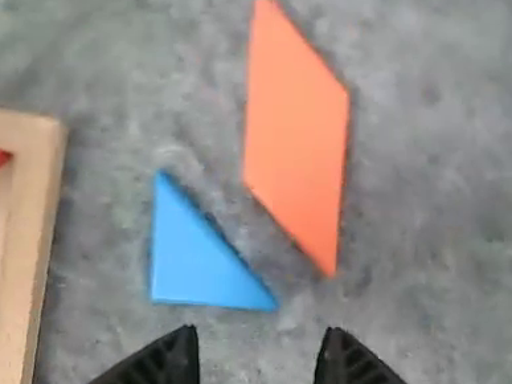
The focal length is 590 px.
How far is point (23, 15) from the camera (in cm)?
15.8
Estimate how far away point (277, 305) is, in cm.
15.8
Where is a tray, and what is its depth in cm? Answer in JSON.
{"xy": [25, 253], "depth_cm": 15.3}
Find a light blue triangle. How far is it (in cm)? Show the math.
Position in the image: (195, 260)
Endpoints: (149, 296), (223, 235)
Size in pixels = sqrt((223 - 149)^2 + (296 - 235)^2) = 96 px
Actual size: about 2.5 cm
Depth = focal length * actual size / size in pixels = 590 * 2.5 / 96 = 15.4 cm
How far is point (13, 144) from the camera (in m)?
0.151
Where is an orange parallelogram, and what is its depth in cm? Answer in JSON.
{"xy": [297, 134], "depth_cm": 15.2}
